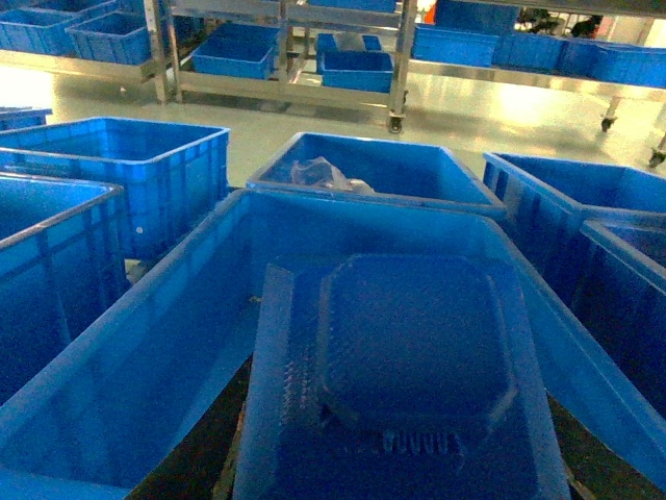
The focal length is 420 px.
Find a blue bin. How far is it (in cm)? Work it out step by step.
Location: (419, 410)
Opposite edges: (251, 377), (539, 377)
Apparent size = 539 - 251 = 288 px
True size ≈ 4.6 cm
Distance from the camera = focal length * true size / apparent size = 420 * 4.6 / 288 = 6.7 cm
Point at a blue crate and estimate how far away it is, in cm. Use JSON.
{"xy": [170, 166], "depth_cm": 68.0}
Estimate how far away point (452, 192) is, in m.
0.80
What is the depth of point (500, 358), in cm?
6.6
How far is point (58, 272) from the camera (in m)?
0.41
